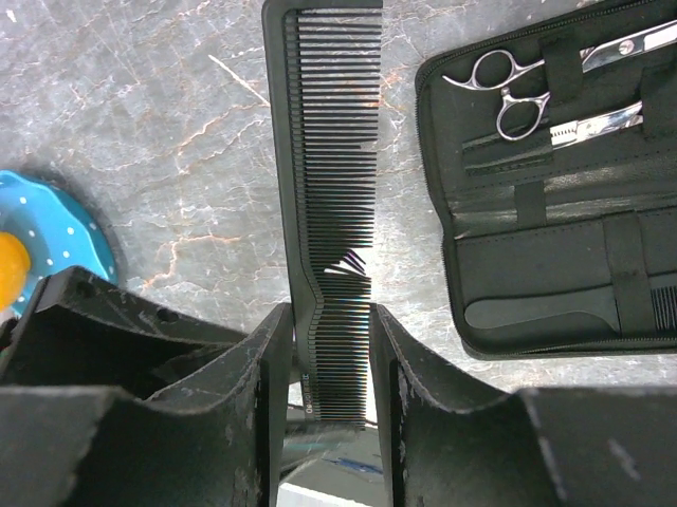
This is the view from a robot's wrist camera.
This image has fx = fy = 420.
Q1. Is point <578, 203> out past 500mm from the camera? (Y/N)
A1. N.

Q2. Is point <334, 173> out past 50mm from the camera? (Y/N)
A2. Y.

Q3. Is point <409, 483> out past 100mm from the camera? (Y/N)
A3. N.

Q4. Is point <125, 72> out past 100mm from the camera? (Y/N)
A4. Y.

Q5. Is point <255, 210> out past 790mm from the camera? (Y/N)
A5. N.

